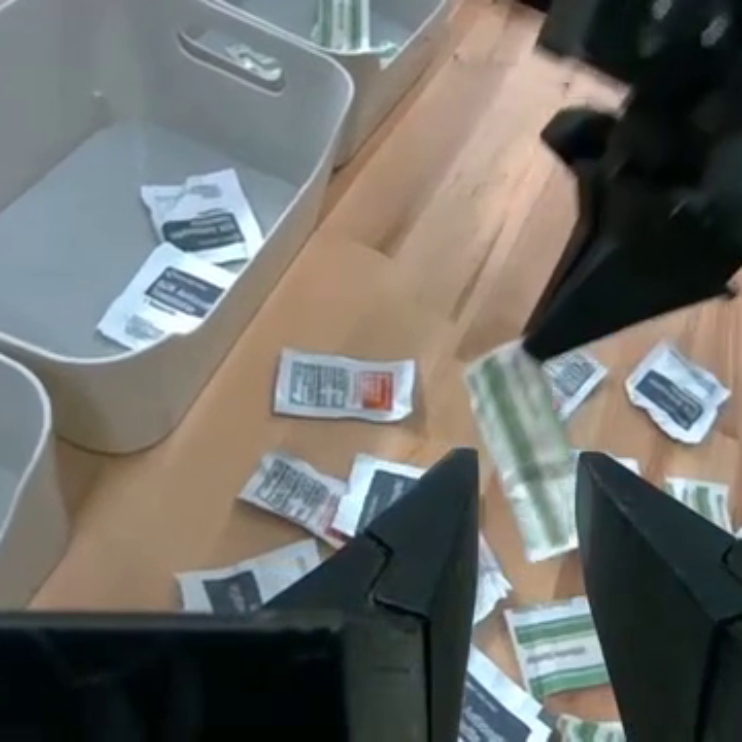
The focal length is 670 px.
From the camera's viewpoint, on which side of the dark label at column 672, row 400 is the green-and-white strip sachet at column 555, row 635 located: right or left? -> Left
To set a cup at the far right of the pair in the image, next to which object should it go, the orange label at column 376, row 380 or the dark label at column 672, row 400? -> The dark label
To guard the orange label at column 376, row 380 against a sideways collision with the green-and-white strip sachet at column 555, row 635, on which side of the orange label at column 376, row 380 should a bumper go, right or left? -> Right
